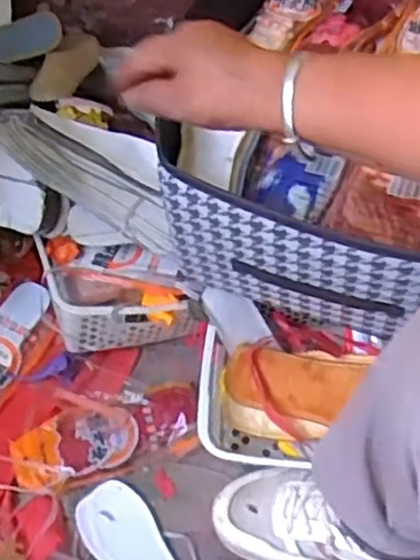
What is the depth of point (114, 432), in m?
0.746
